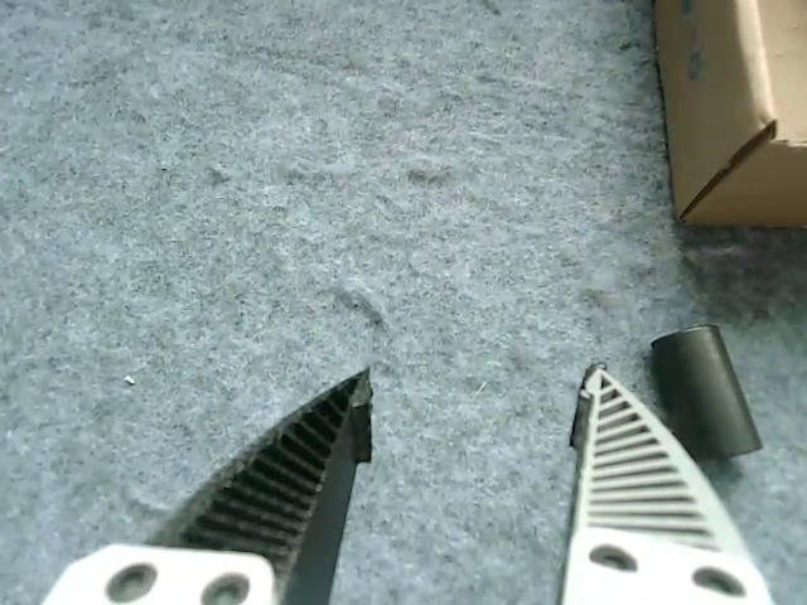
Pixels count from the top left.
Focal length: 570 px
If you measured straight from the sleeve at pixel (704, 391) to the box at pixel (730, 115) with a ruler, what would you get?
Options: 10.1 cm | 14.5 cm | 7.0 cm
7.0 cm

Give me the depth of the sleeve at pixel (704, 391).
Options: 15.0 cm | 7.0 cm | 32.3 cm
15.0 cm

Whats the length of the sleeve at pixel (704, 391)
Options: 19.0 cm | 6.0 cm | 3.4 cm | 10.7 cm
3.4 cm

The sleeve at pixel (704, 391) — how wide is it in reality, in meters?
0.021 m.

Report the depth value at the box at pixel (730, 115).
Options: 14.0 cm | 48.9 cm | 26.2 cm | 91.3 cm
14.0 cm

